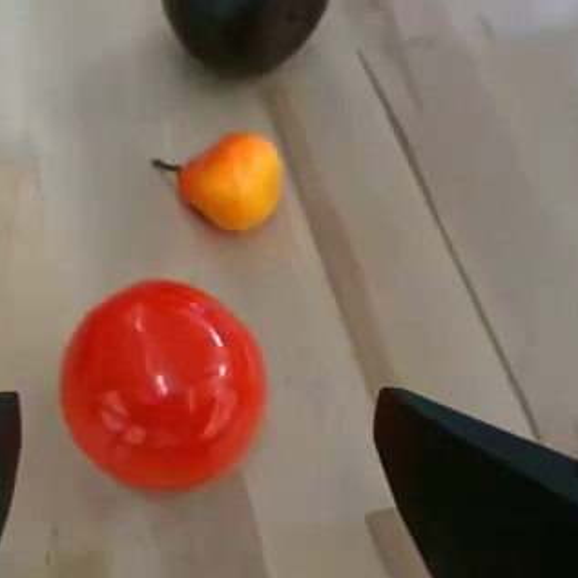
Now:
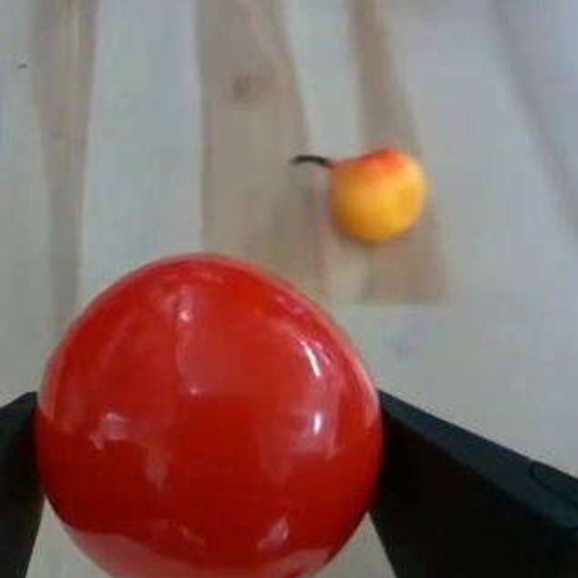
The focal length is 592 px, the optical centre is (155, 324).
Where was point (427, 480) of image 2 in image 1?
on the gripper
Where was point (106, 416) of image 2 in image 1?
moved
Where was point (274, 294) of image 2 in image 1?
moved
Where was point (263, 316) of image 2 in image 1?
moved
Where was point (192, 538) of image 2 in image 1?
moved
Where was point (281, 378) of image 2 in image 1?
moved
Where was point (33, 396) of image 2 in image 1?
on the gripper
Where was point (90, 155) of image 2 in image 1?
out of view
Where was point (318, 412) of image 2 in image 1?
moved
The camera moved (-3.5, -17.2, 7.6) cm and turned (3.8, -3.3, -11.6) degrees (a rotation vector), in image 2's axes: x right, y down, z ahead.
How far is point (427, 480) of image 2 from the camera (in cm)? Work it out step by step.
In image 1: it moves with the camera, so can't triangulate
Estimated depth ≈ 8.1 cm
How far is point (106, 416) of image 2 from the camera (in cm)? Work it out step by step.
In image 1: it moved, so can't triangulate
Estimated depth ≈ 8.0 cm
